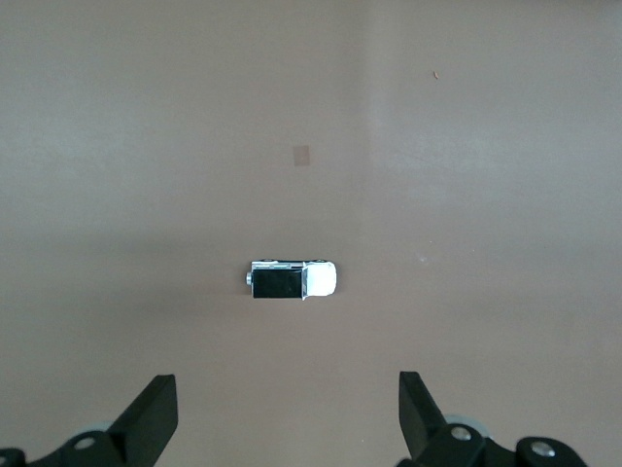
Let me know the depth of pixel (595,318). 24.1 inches
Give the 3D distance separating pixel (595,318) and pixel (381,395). 14.7 inches
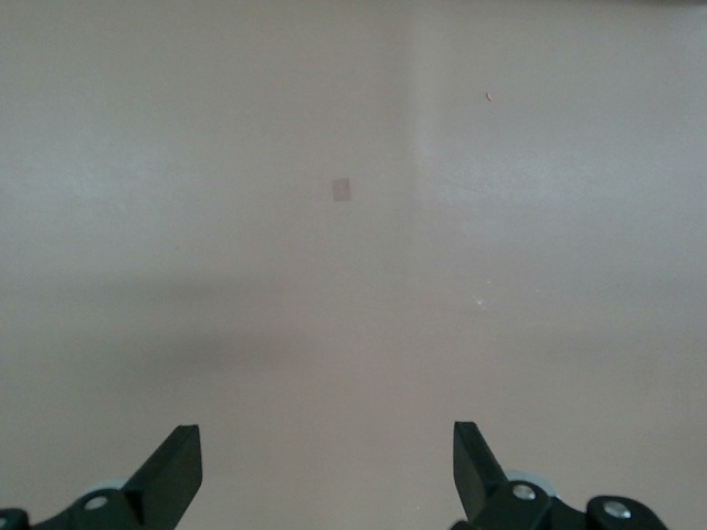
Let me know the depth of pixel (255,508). 24.6 inches
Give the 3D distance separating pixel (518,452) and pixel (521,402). 3.0 inches
